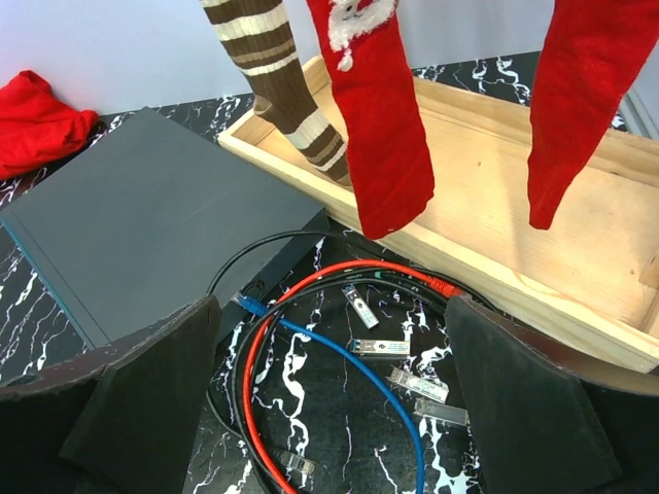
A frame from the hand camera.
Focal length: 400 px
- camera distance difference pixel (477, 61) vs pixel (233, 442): 256mm
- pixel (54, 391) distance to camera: 63mm
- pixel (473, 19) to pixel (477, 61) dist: 67mm
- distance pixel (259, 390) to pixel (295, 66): 323mm
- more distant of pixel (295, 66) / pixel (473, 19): Pixel (473, 19)
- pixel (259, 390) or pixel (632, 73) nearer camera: Pixel (632, 73)
